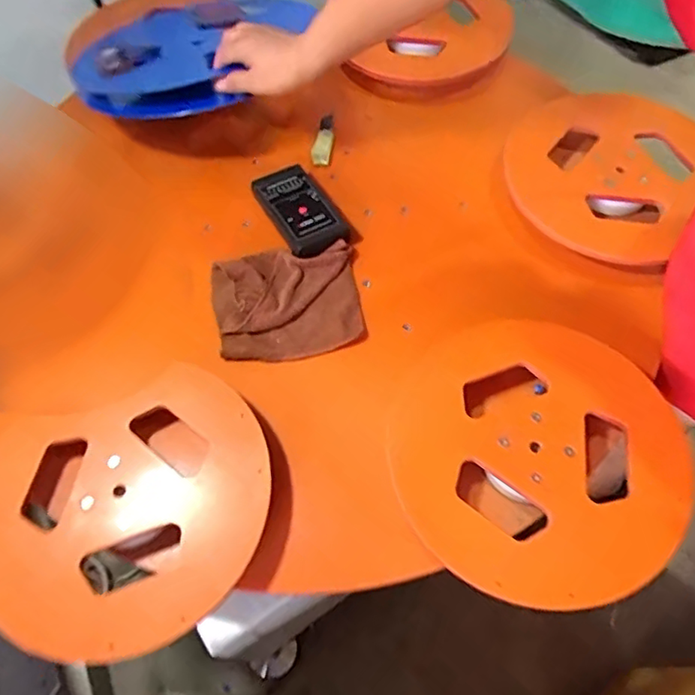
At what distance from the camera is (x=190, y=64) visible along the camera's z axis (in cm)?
85.3

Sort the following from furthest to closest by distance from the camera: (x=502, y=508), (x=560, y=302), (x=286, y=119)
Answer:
(x=286, y=119)
(x=560, y=302)
(x=502, y=508)

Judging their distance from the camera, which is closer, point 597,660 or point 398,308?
point 398,308

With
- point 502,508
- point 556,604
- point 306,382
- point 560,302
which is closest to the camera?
point 556,604

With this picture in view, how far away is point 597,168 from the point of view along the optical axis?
2.376 ft

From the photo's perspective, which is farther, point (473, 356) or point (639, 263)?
point (639, 263)

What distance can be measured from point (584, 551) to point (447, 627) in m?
0.60

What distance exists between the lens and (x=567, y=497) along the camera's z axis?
53.0 cm

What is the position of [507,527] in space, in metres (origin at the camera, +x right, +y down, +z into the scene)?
(0.151, 0.169, 0.554)

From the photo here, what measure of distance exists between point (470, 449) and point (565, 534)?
108mm

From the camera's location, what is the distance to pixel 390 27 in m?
0.58

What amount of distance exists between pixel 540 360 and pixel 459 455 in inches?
5.18

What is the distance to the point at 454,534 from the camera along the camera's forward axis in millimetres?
520

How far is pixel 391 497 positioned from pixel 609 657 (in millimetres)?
674

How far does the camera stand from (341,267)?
694 mm

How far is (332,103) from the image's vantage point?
826 millimetres

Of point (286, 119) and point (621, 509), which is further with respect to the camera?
point (286, 119)

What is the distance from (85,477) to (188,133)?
1.730ft

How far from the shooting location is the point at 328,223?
71.1 centimetres

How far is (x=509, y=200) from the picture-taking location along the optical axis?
0.76 meters

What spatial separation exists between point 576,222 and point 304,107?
15.46 inches

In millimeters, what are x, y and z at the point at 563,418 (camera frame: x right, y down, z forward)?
(208, 69, 568)

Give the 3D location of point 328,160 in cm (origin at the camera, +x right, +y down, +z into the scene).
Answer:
(-2.6, -25.2, 79.1)
